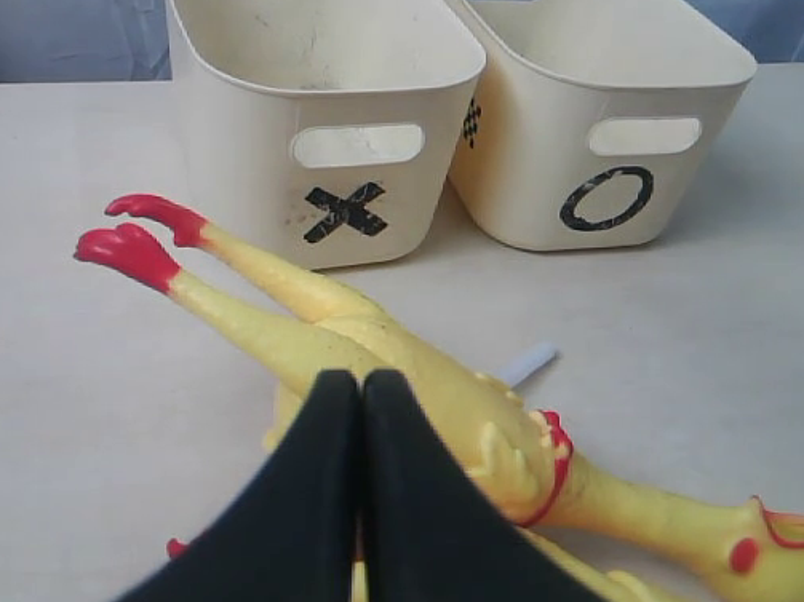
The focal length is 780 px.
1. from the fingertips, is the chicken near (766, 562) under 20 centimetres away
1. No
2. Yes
1
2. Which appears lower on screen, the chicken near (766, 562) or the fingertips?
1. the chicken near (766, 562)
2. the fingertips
1
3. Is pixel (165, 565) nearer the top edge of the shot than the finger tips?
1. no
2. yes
1
